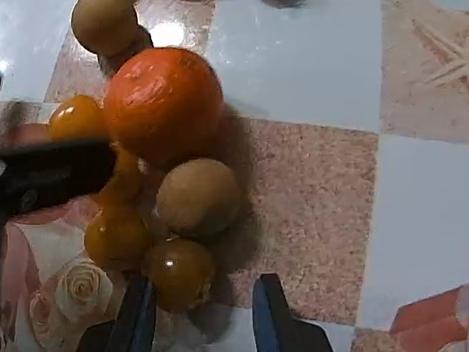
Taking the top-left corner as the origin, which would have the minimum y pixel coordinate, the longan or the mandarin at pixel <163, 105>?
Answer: the mandarin
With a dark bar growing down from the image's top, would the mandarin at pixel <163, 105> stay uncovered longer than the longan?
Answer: no
